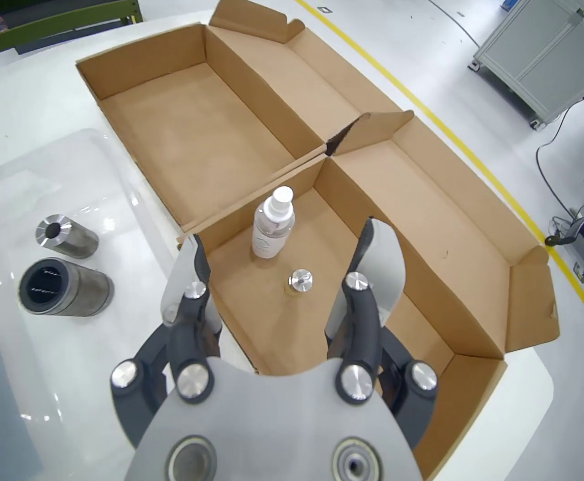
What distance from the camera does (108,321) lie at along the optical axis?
0.786 ft

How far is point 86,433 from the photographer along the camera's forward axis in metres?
0.198

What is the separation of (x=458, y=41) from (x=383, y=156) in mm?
2917

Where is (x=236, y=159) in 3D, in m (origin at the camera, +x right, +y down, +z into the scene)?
(-0.073, -0.109, 0.333)

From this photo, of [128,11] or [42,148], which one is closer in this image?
[42,148]

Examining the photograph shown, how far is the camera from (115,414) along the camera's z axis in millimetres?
209

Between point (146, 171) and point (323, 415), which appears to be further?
point (146, 171)

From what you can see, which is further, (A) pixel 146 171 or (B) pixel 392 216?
(A) pixel 146 171

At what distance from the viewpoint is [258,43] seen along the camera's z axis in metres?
0.394

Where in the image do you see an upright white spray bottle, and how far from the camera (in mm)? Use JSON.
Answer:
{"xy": [272, 224], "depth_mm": 190}

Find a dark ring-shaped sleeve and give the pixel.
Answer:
(65, 286)

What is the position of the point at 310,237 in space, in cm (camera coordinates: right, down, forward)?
(3.6, 0.9, 30.5)

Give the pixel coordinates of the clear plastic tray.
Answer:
(69, 150)

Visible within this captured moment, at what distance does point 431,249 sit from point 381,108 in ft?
0.996

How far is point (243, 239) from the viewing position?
291 millimetres

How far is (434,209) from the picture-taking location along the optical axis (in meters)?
0.319

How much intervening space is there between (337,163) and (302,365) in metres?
0.247

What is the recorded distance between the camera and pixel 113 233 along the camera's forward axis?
275mm

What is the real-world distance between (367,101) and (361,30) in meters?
1.961

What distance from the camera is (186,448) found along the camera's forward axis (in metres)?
0.045

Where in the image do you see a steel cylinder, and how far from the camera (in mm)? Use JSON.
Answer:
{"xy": [67, 236], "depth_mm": 219}
